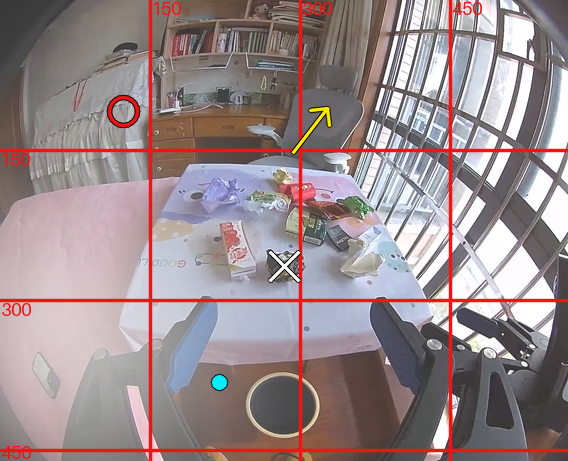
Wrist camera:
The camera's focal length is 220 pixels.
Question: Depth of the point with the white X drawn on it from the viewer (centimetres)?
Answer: Measured from the camera, the point with the white X drawn on it is 41.3 centimetres away.

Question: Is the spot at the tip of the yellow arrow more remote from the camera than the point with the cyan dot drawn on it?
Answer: yes

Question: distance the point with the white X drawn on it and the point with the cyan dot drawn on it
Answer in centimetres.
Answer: The point with the cyan dot drawn on it lies at a distance from the point with the white X drawn on it of about 70.7 centimetres.

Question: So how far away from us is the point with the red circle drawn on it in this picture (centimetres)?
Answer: The range from the camera to the point with the red circle drawn on it is 106.3 centimetres.

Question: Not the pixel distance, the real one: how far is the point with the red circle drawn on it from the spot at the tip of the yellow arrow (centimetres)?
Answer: As the crow flies, the point with the red circle drawn on it to the spot at the tip of the yellow arrow is 150.7 centimetres.

